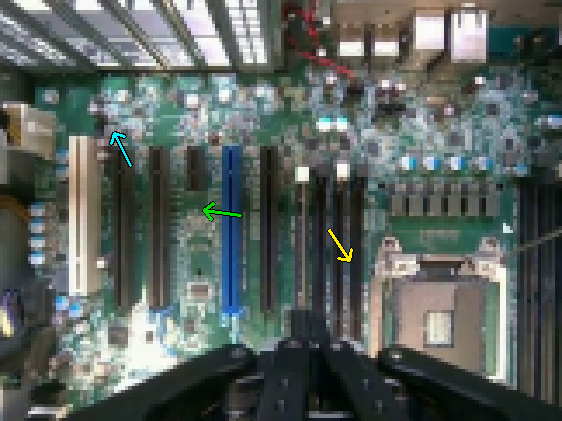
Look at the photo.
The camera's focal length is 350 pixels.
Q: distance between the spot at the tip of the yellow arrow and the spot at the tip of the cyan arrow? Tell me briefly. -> 5.9 inches or so.
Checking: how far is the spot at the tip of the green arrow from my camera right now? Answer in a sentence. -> It's about 7.7 inches away.
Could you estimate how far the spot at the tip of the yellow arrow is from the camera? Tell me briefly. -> Close to 7.6 inches.
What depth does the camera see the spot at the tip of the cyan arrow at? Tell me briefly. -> Estimated at 7.7 inches.
